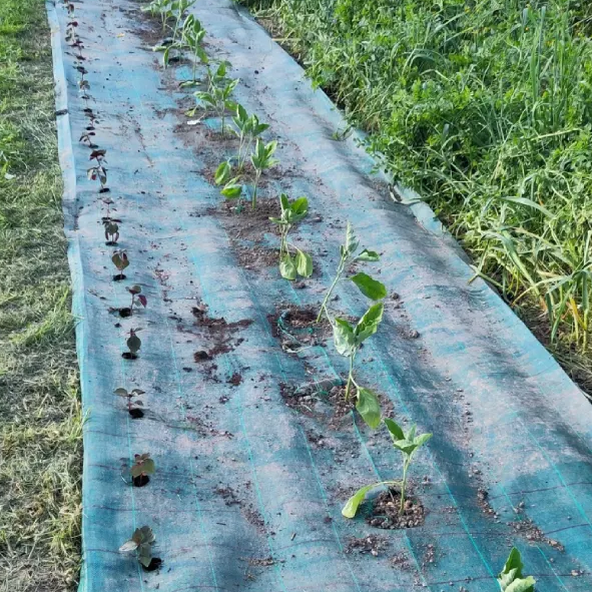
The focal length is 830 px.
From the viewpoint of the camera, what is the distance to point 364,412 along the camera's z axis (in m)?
2.34

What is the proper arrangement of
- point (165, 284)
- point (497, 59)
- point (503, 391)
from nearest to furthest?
point (503, 391)
point (165, 284)
point (497, 59)

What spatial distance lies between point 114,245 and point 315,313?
851 mm

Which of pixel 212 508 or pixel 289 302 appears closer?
pixel 212 508

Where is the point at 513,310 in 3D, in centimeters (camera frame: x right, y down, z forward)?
(80, 5, 306)

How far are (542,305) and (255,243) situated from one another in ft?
3.71

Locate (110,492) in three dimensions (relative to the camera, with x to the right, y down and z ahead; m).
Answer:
(-0.49, 0.52, 2.21)

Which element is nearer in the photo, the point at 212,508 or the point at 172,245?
the point at 212,508

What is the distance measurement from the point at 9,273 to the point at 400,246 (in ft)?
4.89

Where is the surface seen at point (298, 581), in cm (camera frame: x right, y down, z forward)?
(0, 68, 202)

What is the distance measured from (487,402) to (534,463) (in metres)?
0.28

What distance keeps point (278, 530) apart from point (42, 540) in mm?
606

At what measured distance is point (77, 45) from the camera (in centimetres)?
493

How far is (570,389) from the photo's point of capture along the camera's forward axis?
262cm

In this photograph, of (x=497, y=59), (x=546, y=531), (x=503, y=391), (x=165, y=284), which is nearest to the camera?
(x=546, y=531)

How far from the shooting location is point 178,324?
2.87m

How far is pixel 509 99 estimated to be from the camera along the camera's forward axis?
3359 millimetres

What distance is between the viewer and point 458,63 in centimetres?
372

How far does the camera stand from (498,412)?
8.31 feet

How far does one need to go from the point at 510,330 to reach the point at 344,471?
2.98 ft

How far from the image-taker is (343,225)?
11.4ft

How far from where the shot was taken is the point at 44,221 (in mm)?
3382

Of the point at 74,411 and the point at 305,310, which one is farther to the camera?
the point at 305,310
